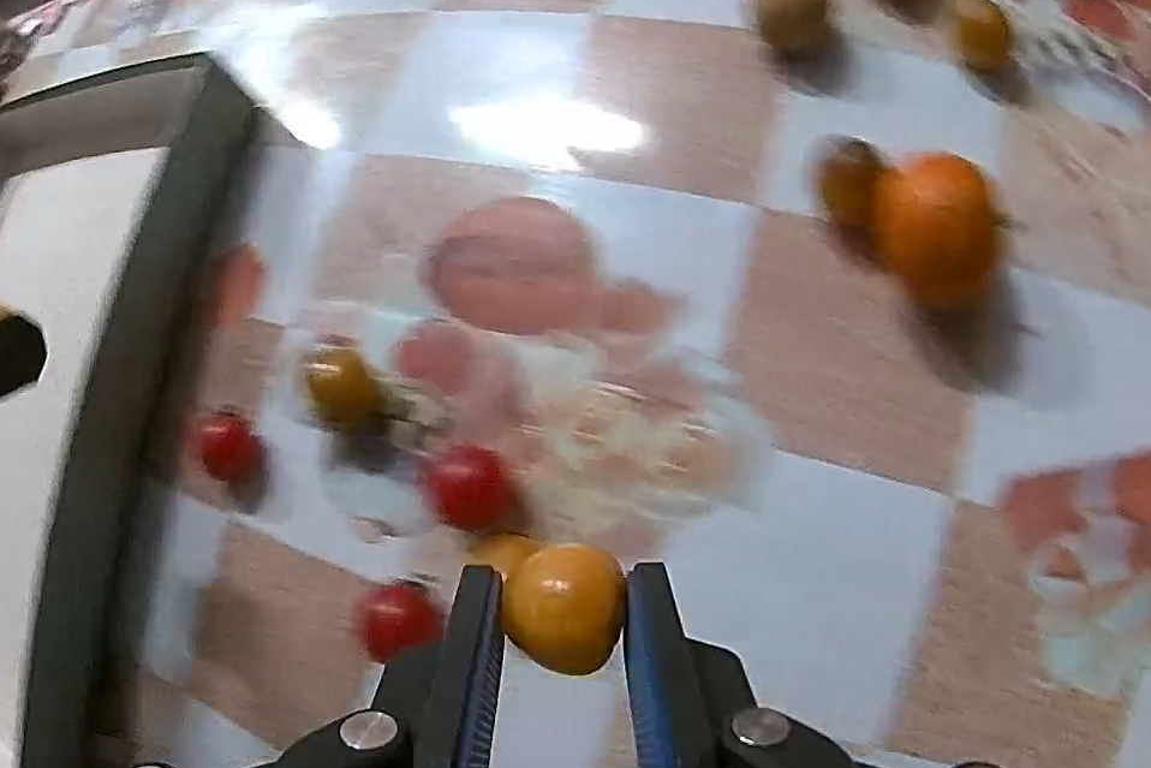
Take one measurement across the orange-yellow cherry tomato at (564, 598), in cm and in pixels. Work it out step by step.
Actual span ≈ 2.1 cm
Opposite edges: (564, 543), (564, 674)
Apparent span = 674 - 543 = 131 px
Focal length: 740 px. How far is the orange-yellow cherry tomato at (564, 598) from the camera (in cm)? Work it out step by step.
Depth = focal length * actual span / apparent span = 740 * 2.1 / 131 = 11.9 cm
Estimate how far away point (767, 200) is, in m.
0.192
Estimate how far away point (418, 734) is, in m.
0.078
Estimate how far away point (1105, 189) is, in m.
0.163
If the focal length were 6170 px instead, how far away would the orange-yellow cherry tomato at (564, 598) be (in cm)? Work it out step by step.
Depth = focal length * actual span / apparent span = 6170 * 2.1 / 131 = 98.9 cm
